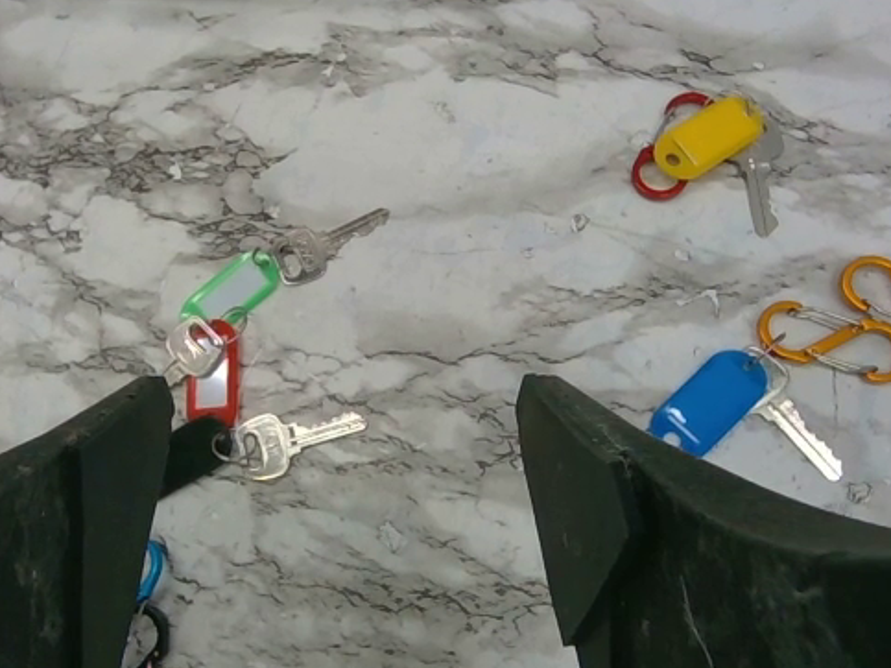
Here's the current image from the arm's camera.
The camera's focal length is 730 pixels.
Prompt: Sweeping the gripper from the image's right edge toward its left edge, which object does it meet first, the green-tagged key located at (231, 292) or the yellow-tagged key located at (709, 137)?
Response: the yellow-tagged key

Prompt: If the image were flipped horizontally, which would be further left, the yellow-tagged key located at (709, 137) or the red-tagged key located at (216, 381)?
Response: the yellow-tagged key

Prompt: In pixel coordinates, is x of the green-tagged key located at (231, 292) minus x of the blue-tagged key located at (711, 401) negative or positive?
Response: negative

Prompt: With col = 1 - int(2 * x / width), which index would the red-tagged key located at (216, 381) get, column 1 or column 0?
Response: column 1

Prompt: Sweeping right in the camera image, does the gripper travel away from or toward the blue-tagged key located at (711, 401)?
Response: toward

